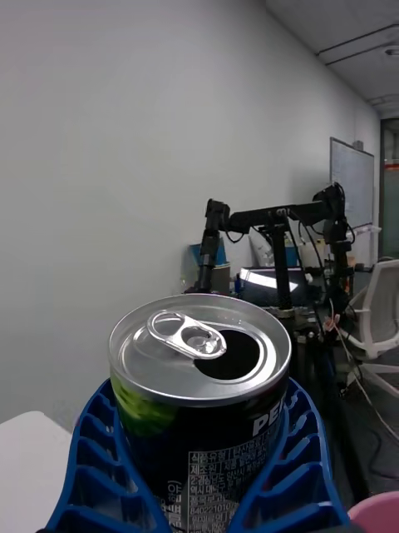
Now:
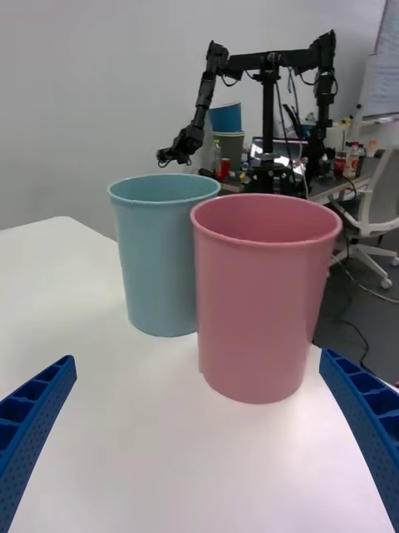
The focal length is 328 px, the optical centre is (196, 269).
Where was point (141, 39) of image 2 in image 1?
[122, 188]
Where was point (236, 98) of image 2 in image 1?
hidden
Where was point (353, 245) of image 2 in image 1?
[359, 365]
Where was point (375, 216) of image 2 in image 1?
[376, 334]
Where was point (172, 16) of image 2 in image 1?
[151, 166]
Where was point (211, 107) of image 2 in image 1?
[193, 241]
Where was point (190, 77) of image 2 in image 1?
[171, 217]
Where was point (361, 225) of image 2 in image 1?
[365, 346]
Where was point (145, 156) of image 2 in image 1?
[129, 298]
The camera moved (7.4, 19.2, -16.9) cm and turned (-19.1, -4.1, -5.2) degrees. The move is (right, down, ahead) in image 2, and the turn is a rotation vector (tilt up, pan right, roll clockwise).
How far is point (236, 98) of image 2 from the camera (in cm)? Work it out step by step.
Same point in image 1: hidden, so can't triangulate
Estimated depth ≈ 209.2 cm
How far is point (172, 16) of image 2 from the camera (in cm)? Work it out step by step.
Same point in image 1: (151, 166)
Lens distortion: too large to triangulate
Estimated depth ≈ 162.1 cm
